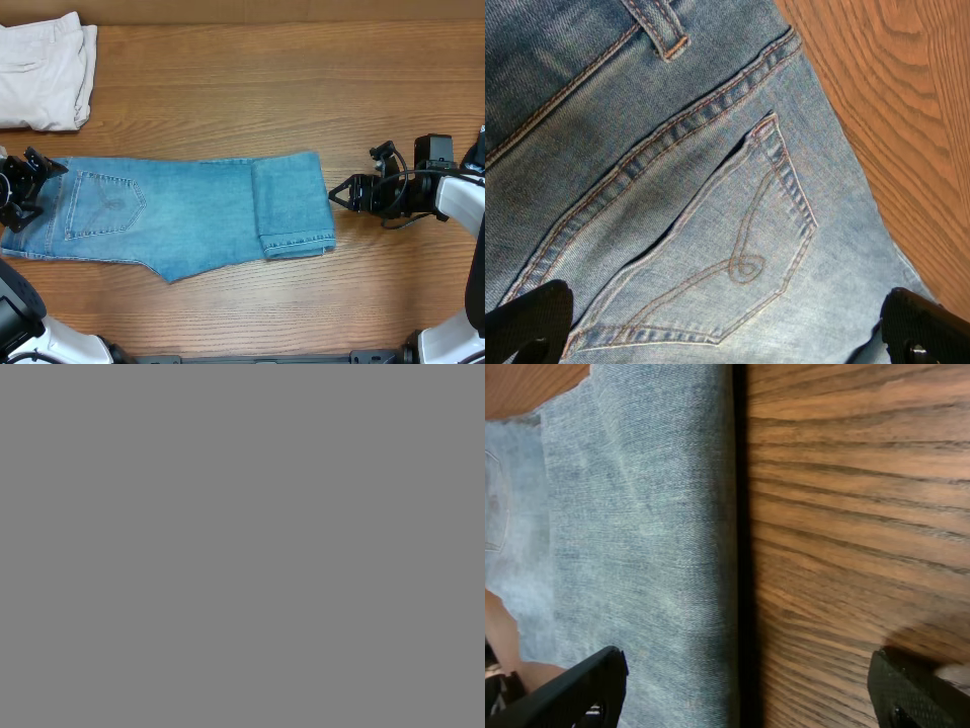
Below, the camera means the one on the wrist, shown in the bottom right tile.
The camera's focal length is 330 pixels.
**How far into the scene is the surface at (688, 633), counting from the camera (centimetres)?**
Approximately 12.4 centimetres

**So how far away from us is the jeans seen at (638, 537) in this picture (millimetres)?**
Approximately 146 millimetres

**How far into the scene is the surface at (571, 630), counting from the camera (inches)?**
Approximately 8.5 inches

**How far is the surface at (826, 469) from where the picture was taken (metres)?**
Approximately 0.101 metres

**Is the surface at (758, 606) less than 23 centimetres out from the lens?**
Yes

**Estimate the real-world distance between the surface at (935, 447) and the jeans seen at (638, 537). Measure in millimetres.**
Approximately 115 millimetres

